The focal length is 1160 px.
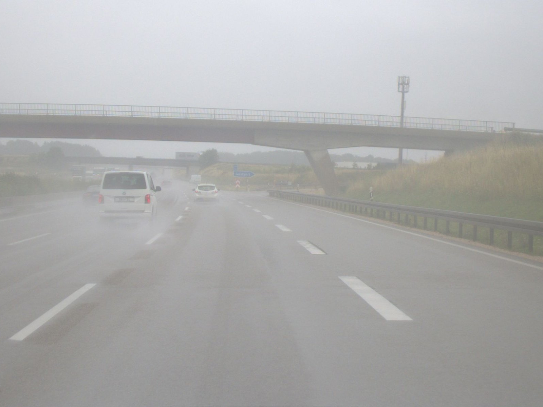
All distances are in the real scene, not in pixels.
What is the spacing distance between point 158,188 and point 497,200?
672 inches

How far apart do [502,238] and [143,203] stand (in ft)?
42.8

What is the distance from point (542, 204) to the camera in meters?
42.3

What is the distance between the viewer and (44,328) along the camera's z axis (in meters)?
12.2

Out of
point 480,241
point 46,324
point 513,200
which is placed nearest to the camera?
point 46,324

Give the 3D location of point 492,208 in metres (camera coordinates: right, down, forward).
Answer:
(9.20, 0.21, 48.60)

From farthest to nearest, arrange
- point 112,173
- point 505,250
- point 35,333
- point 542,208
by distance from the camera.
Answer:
point 542,208
point 112,173
point 505,250
point 35,333

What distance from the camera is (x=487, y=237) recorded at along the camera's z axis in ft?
113

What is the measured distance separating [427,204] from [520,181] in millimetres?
13157

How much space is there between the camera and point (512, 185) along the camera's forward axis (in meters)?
49.6

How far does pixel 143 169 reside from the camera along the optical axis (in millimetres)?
38799

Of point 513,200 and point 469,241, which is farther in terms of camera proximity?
point 513,200

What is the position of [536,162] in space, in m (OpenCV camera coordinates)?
(11.69, -1.80, 51.61)

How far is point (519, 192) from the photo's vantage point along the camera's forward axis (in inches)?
1842

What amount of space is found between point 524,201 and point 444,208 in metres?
11.6

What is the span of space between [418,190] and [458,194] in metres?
11.3

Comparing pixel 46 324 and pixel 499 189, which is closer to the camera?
pixel 46 324

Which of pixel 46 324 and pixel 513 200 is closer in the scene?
pixel 46 324

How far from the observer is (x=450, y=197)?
59.2 meters

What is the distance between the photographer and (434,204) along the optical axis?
2380 inches

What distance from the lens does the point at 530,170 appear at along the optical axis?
5068 centimetres

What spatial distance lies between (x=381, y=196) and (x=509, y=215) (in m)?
9.23

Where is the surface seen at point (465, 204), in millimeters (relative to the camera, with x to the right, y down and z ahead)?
(8930, 37, 53825)
